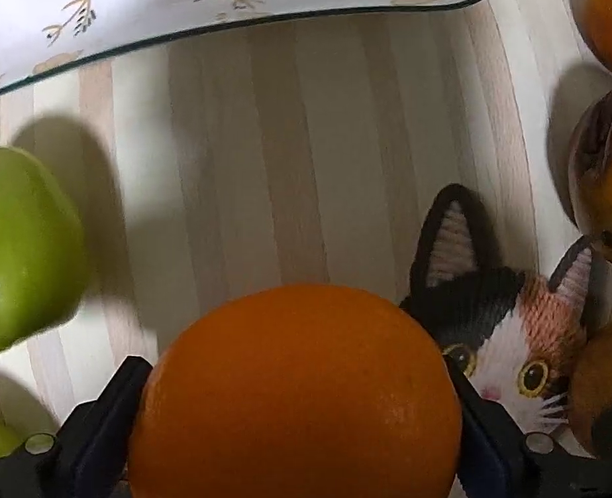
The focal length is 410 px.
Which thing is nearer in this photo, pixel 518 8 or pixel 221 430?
pixel 221 430

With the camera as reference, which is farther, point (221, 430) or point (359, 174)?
point (359, 174)

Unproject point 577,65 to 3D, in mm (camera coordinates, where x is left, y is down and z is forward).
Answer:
(-97, -65, 110)

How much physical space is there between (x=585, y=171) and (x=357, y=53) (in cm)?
7.9

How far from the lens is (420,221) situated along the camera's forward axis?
11.1cm

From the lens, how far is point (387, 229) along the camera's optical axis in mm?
110

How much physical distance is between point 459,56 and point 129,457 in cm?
14.1

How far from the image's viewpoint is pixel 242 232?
0.108 metres

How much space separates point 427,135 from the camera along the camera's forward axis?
109 mm

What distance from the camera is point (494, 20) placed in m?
0.107

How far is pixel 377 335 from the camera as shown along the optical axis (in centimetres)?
8.2

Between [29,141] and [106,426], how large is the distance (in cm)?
8.9

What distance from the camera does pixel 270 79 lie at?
10.5 cm

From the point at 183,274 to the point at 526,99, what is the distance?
0.118m

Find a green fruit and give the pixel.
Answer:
[2,250]

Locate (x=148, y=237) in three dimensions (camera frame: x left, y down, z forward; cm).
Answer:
(4.4, -0.3, 10.7)

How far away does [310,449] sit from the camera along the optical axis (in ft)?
0.227

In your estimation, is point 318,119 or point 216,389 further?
point 318,119
